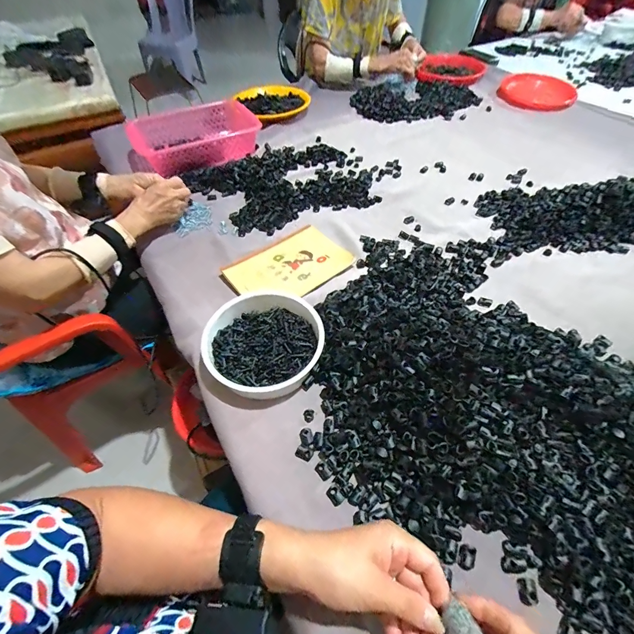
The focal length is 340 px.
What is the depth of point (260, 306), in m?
0.458
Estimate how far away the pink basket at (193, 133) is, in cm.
85.6
